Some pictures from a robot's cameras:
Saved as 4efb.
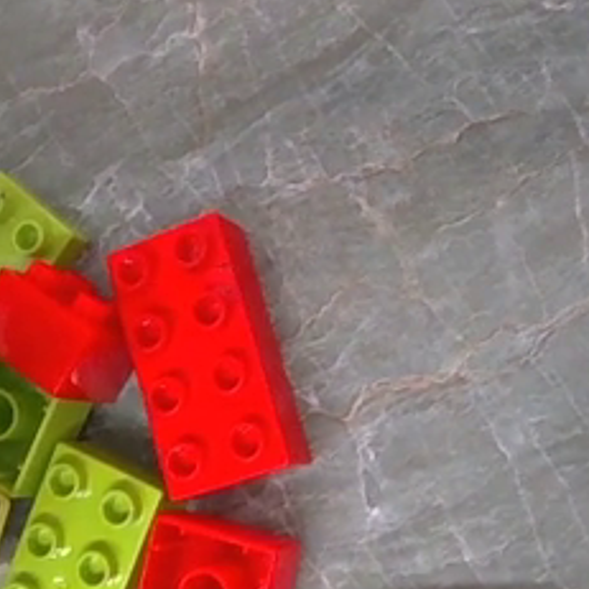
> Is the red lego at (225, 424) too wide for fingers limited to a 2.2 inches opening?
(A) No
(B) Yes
A
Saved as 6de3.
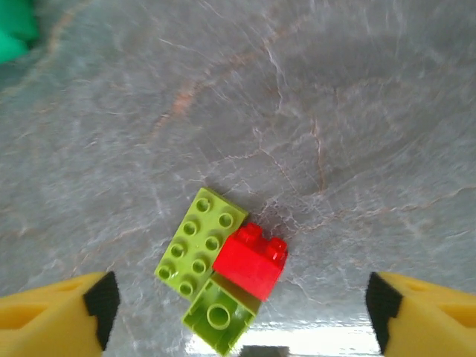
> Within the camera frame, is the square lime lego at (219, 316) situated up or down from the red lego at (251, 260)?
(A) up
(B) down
B
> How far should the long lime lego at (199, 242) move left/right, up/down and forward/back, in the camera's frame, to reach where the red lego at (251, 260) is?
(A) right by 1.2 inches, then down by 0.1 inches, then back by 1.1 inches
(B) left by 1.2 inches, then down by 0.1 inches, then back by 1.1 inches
A
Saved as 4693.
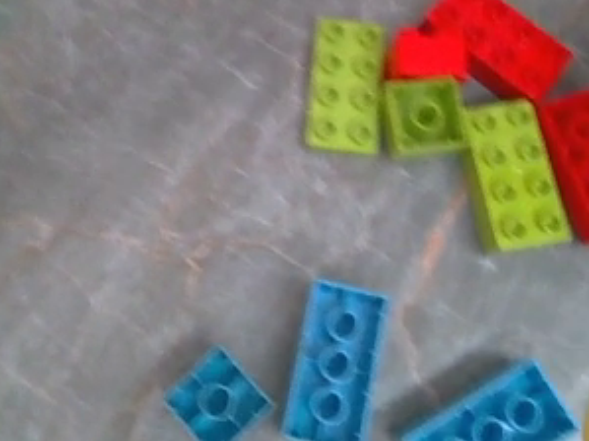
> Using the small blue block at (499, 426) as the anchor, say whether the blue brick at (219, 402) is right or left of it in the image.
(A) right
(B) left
B
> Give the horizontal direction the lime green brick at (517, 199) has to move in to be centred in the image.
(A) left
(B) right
A
